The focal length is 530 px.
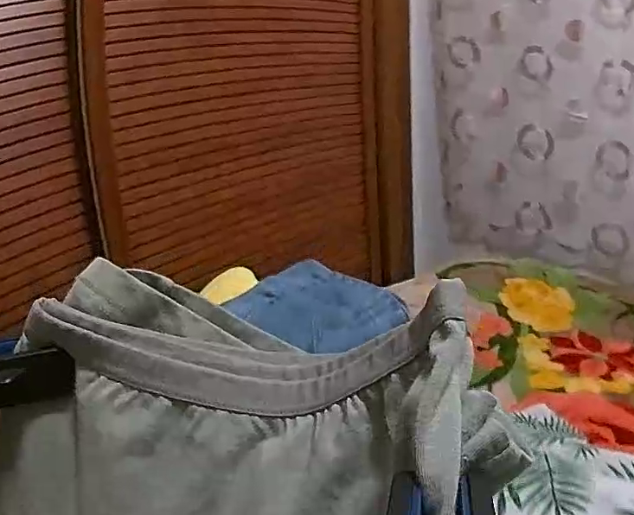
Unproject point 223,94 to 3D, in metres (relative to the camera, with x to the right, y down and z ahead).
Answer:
(-0.177, -0.300, 0.980)

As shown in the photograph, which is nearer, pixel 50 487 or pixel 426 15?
pixel 50 487

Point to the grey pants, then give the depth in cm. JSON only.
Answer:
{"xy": [166, 498], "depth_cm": 16.7}

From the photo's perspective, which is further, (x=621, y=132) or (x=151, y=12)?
(x=621, y=132)

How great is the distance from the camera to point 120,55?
0.79 metres

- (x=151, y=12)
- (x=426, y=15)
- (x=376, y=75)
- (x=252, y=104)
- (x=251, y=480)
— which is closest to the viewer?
(x=251, y=480)

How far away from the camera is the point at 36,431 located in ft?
0.62

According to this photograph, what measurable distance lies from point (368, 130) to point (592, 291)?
2.277 feet

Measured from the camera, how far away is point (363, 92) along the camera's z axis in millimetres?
1291

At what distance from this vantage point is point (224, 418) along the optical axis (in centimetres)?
18.4

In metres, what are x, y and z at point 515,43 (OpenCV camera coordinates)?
(0.716, -0.863, 1.955)

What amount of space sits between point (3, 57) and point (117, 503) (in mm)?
719

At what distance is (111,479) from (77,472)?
0.02 metres

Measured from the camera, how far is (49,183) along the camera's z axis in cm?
75.3

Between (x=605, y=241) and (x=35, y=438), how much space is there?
6.943 ft

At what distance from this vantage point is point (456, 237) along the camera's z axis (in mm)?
2411

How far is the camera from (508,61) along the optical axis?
199.9 cm

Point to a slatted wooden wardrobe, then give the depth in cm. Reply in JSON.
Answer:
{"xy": [97, 65], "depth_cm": 76.2}

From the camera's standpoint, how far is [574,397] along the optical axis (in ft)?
2.82
